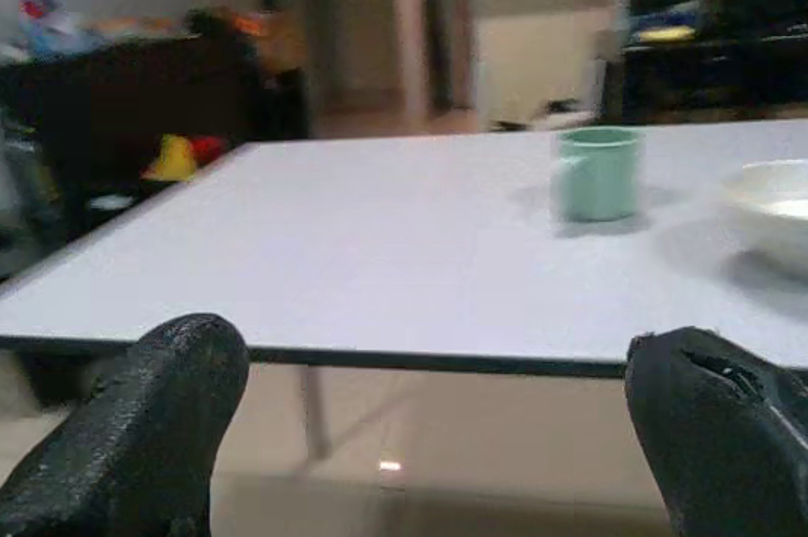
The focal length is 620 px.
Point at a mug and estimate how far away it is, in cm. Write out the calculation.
Position in the image: (597, 166)
Opposite edges: (556, 174), (636, 174)
Apparent size = 636 − 556 = 80 px
Physical size ≈ 7.0 cm
Depth = focal length × physical size ÷ apparent size = 620 × 7.0 ÷ 80 = 54.2 cm
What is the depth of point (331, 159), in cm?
88.7
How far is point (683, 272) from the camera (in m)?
0.469
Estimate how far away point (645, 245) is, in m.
0.522
